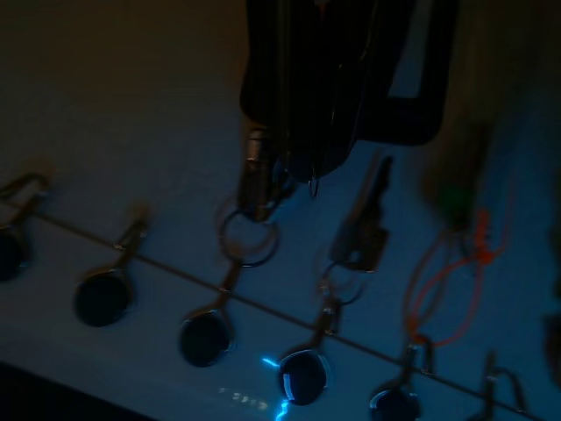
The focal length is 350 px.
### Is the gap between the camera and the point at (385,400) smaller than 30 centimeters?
Yes

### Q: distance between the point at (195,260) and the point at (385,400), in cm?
~10.1 centimeters

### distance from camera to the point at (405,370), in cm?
~15.1 centimeters

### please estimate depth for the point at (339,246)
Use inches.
~5.8 inches

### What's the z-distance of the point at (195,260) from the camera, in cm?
~14.6 centimeters

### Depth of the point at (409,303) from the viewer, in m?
~0.149 meters

